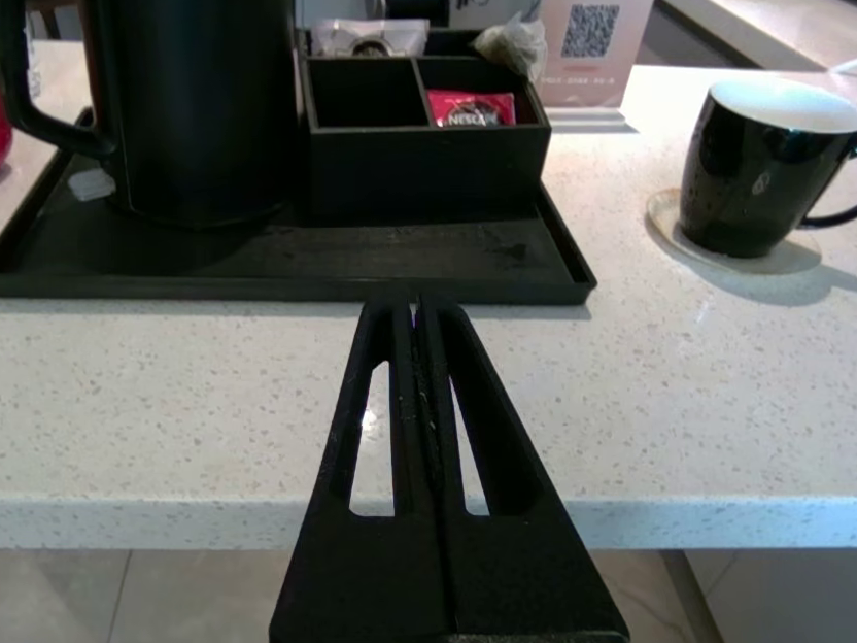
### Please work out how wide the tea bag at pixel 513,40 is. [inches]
1.8 inches

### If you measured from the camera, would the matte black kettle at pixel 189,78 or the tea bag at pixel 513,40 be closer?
The matte black kettle

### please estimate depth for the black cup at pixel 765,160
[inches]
15.9 inches

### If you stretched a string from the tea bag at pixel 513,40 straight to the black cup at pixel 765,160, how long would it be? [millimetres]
194 millimetres

